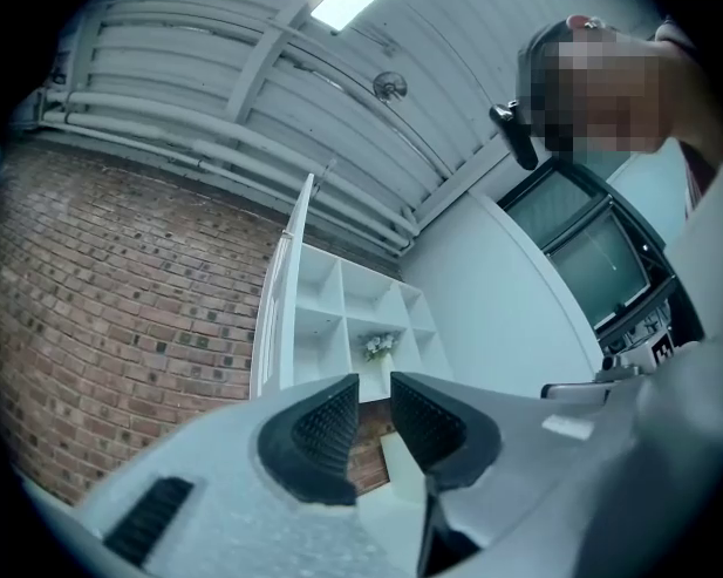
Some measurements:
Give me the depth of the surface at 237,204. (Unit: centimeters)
102.5 cm
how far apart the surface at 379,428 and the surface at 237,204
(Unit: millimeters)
1646 mm
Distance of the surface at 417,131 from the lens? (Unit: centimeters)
115.4 cm
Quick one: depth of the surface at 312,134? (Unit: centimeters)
110.0 cm
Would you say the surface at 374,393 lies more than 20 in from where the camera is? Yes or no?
yes
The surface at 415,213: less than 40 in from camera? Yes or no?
no
